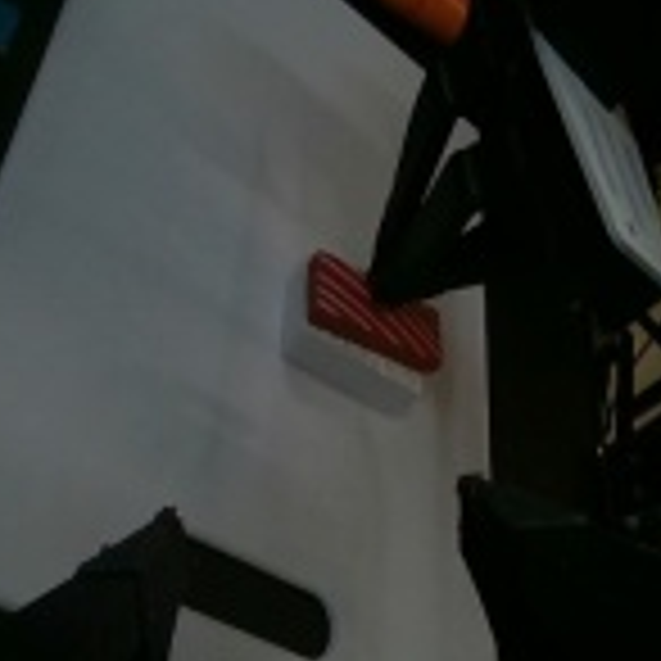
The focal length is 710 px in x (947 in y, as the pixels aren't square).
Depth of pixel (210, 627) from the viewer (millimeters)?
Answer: 261 mm
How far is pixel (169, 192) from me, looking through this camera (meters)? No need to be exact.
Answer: 0.33 m
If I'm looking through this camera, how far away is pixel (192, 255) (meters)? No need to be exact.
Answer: 0.33 m
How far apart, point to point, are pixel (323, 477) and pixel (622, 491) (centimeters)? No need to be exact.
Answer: 21 cm
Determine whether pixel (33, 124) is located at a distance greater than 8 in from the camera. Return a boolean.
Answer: True
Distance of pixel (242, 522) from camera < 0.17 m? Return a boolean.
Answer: False
